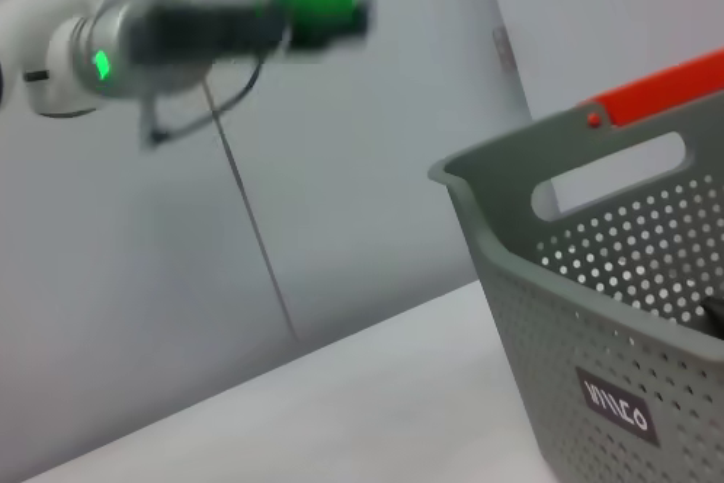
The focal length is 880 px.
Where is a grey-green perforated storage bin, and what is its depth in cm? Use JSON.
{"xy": [625, 341], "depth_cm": 35.6}
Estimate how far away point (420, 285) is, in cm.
88.9
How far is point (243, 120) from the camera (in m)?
0.837
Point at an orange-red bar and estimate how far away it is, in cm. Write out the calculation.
Position in the image: (692, 79)
Edge pixels: (657, 72), (669, 106)
Apparent size = √((669 − 657)² + (106 − 72)²) = 36 px
Physical size ≈ 2.4 cm
Depth = focal length × physical size / apparent size = 880 × 2.4 / 36 = 58.7 cm
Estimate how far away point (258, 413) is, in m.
0.735
